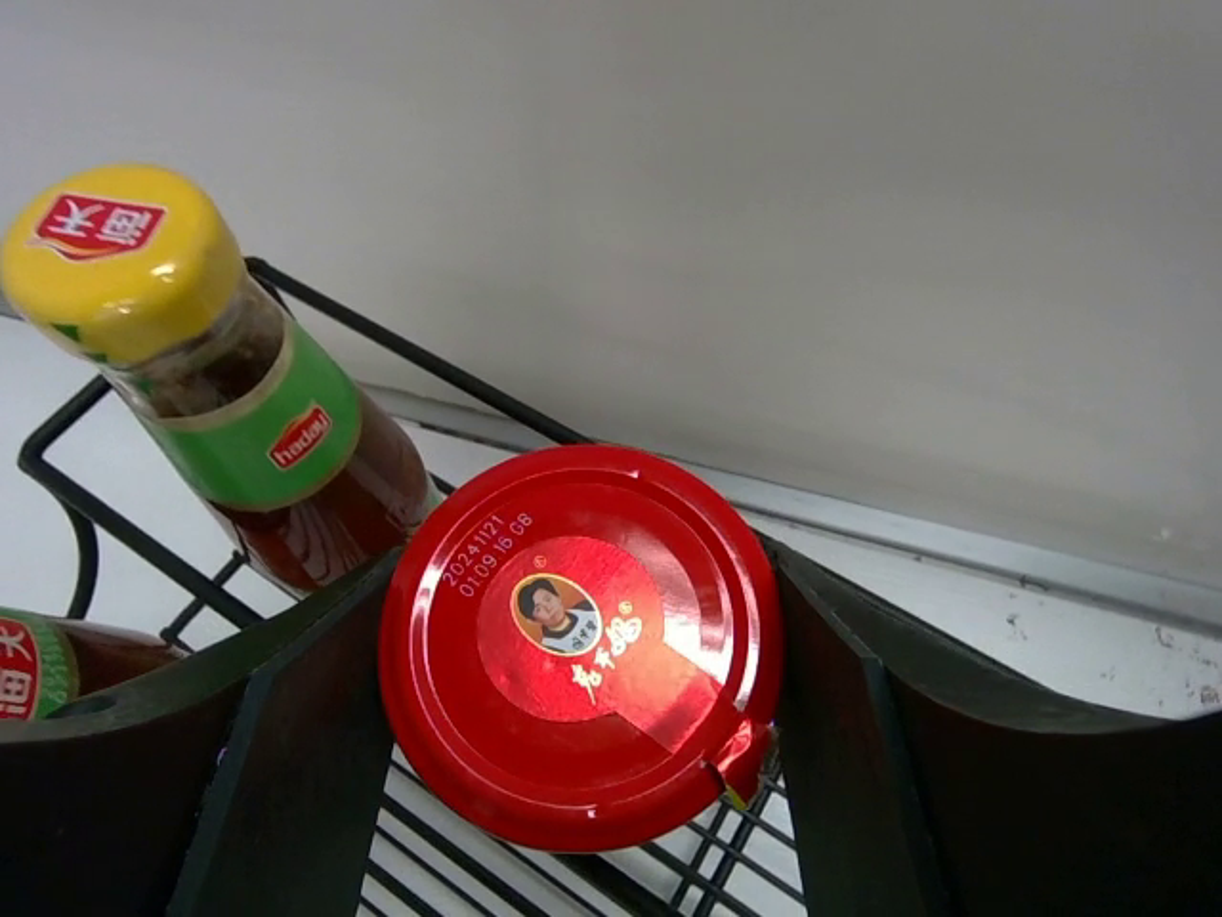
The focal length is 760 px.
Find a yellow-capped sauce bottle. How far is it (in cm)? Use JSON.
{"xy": [121, 258], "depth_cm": 11.3}
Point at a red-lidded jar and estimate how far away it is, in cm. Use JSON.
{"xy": [583, 619], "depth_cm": 11.7}
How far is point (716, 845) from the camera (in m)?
0.364
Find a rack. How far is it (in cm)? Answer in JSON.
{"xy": [694, 868], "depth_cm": 35.9}
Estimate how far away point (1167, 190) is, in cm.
24.2
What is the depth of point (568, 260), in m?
0.354
